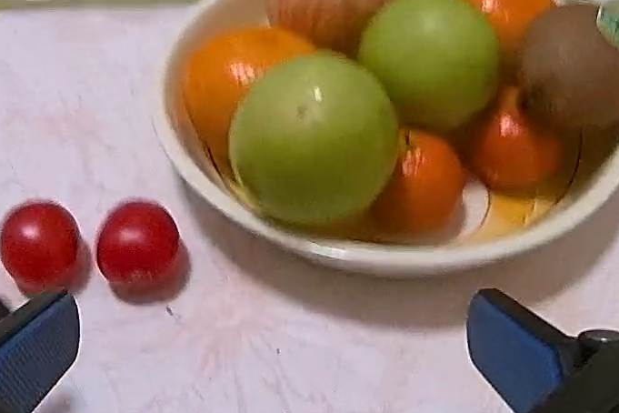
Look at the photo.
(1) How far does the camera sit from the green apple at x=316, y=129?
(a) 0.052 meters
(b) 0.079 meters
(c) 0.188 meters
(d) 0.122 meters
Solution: c
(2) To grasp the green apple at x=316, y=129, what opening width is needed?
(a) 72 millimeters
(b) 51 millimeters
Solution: b
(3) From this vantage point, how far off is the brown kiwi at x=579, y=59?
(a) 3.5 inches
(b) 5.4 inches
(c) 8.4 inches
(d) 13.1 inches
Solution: c
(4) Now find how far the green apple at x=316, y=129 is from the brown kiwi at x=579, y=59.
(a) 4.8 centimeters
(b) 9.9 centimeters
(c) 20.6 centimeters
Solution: b
